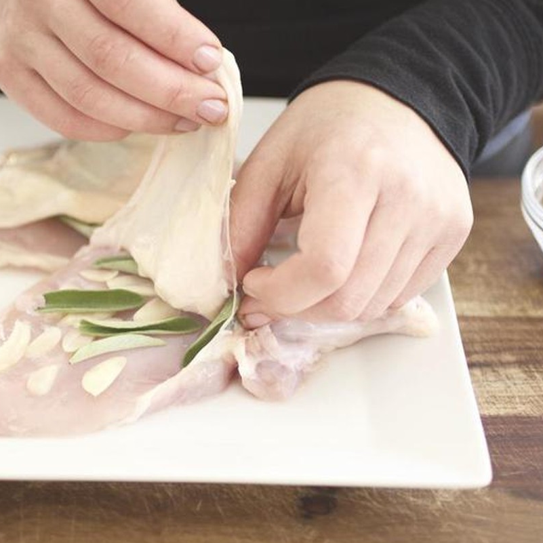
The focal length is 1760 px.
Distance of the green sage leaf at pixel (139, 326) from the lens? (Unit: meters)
0.816 m
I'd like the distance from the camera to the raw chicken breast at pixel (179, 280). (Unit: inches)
32.1 in
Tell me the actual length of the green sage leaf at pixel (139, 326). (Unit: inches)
2.2 in
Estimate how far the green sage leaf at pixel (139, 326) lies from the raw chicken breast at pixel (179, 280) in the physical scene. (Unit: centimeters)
2.8 cm
